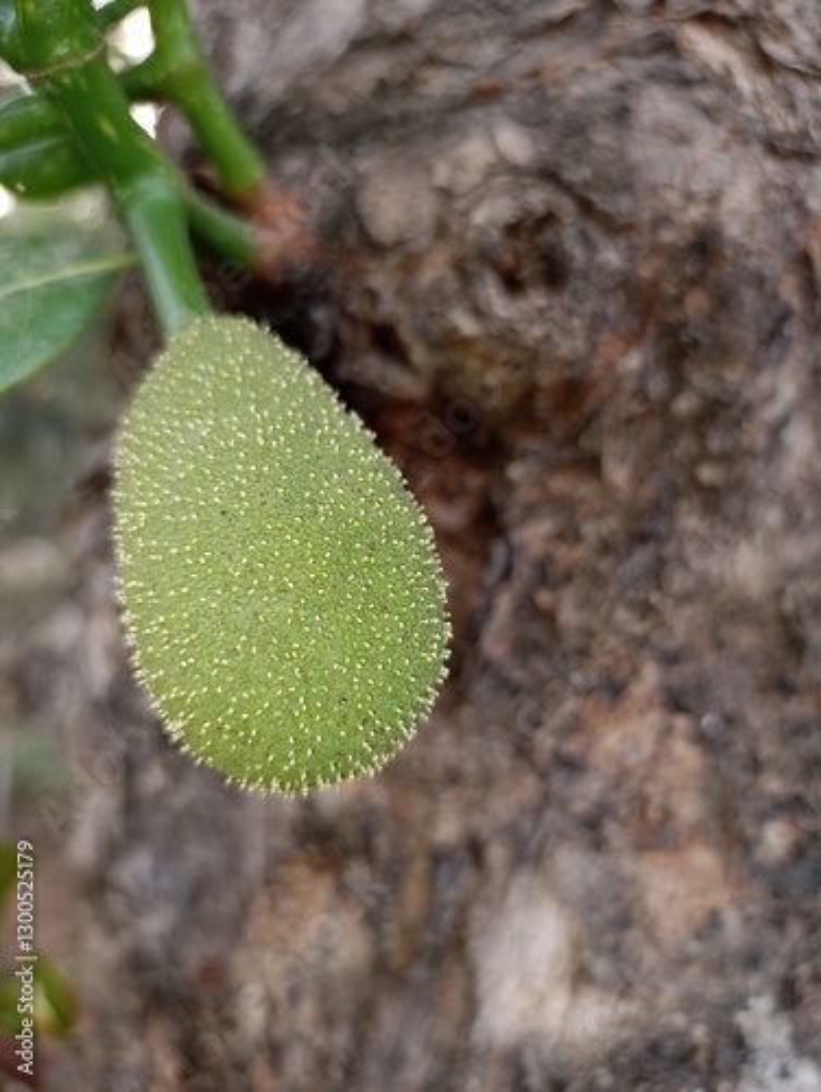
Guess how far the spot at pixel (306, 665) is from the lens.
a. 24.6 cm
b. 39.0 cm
a
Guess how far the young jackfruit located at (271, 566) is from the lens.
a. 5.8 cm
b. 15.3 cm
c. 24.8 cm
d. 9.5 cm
c
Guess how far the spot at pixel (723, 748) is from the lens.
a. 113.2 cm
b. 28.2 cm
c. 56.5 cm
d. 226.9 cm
b
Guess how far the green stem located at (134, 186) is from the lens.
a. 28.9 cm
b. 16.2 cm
a
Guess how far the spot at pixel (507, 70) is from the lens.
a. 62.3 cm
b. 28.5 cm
b
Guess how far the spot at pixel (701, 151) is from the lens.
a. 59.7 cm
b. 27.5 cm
b
